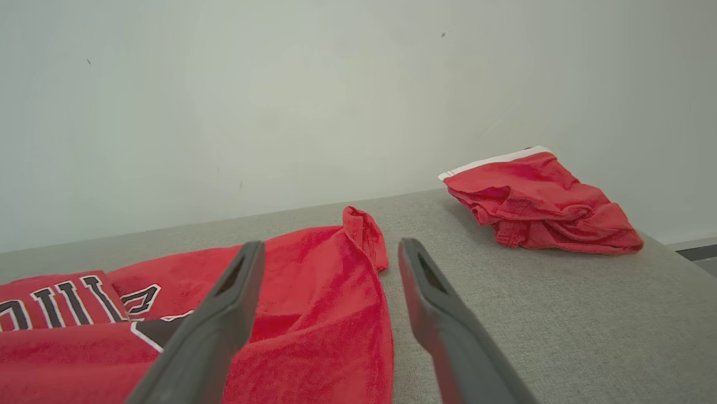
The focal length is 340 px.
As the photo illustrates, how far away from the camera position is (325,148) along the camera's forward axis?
62.5 centimetres

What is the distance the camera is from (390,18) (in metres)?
0.568

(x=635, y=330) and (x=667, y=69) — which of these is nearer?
(x=635, y=330)

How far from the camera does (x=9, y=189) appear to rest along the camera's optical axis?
23.12 inches

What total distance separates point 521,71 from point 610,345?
513mm

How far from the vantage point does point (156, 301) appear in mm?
270

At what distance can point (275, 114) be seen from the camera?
598 mm

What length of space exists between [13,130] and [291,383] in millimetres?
710

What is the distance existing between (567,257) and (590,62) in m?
0.464

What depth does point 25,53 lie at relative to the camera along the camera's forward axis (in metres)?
0.526

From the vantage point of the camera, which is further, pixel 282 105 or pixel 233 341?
pixel 282 105

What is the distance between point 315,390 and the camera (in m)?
0.201

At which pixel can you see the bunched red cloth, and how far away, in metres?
(538,202), 0.298 metres

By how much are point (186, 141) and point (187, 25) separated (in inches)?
7.10

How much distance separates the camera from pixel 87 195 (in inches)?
23.89

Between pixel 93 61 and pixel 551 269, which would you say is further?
pixel 93 61

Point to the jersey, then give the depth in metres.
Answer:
[287,352], 0.216 metres

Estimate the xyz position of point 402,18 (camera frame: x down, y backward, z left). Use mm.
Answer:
(-291, -570, -69)

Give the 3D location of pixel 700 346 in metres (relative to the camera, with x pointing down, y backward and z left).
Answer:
(0.100, -0.222, -0.239)
